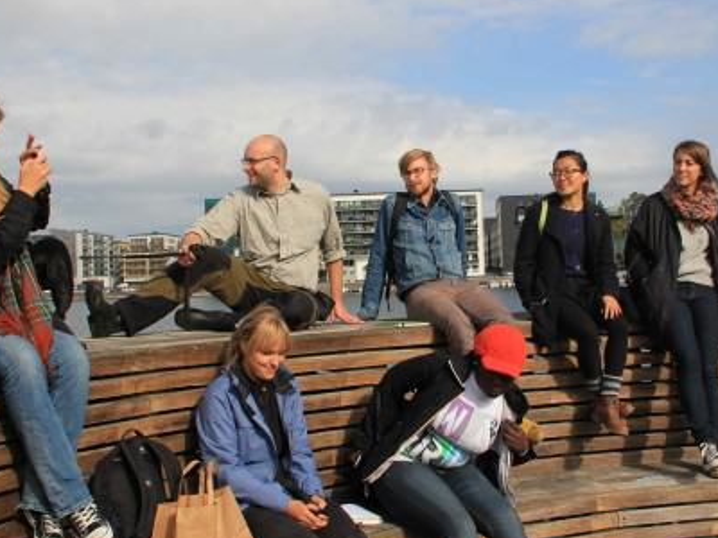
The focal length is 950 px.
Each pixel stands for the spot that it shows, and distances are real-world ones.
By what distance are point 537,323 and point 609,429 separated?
0.84m

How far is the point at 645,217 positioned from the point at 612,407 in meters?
1.31

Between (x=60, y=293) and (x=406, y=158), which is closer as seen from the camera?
(x=60, y=293)

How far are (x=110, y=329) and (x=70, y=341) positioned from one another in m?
1.52

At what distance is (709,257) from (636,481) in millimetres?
1588

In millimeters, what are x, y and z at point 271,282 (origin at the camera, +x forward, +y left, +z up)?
(6180, 558, -86)

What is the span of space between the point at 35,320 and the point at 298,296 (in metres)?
2.22

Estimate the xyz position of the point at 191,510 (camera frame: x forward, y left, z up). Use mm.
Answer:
(4057, 700, -1012)

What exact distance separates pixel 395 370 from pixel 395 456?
460mm

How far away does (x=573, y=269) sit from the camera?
6.22 meters

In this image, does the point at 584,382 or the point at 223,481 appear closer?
the point at 223,481

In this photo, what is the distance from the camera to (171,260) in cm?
605

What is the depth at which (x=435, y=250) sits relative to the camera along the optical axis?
6334mm

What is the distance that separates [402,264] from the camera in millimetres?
6394

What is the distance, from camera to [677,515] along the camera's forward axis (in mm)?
5694

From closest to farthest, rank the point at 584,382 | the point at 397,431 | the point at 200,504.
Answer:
the point at 200,504 < the point at 397,431 < the point at 584,382

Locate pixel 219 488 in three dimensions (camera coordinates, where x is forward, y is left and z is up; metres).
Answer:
(4.35, 0.62, -0.99)

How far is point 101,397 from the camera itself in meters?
4.60

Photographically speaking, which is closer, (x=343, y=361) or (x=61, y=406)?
(x=61, y=406)

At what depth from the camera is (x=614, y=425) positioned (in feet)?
19.8

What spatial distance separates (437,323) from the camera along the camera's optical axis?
19.4ft

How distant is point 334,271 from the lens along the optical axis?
6793mm

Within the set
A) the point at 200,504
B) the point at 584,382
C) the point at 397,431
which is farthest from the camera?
the point at 584,382
